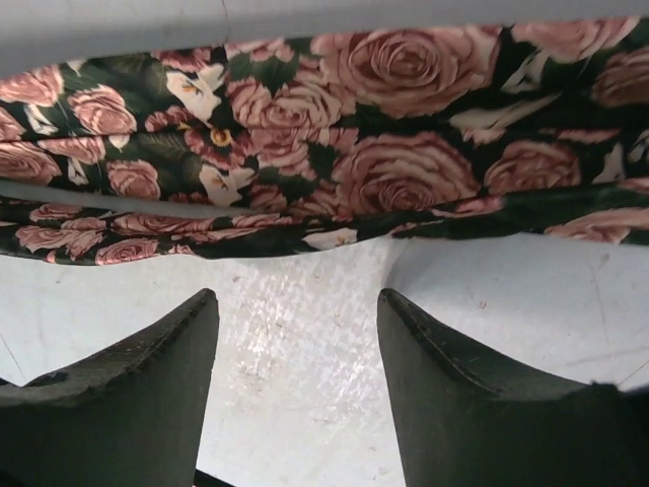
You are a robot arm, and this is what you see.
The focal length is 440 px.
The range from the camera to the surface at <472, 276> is 0.142 metres.
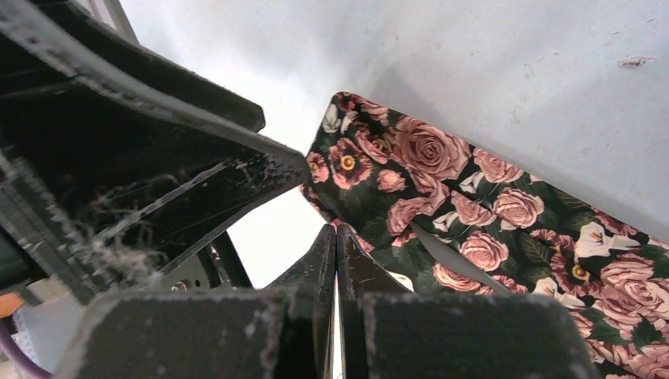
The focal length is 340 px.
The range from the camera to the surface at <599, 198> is 0.141 metres.
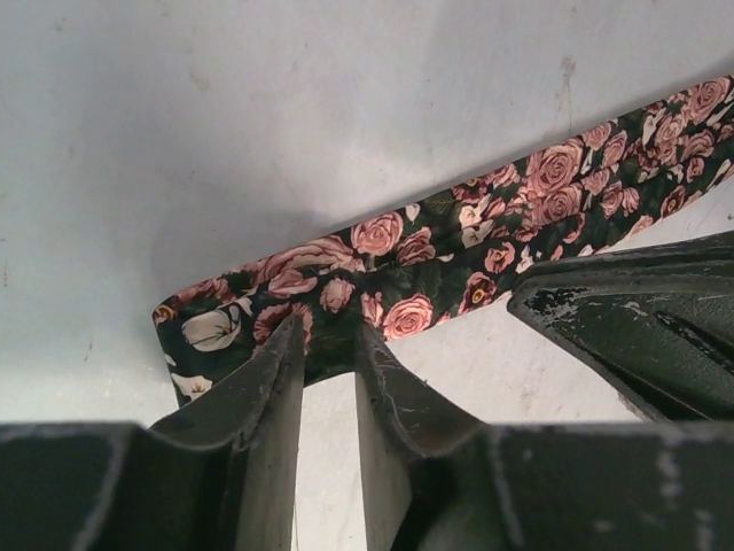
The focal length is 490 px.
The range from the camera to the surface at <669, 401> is 0.135 metres.
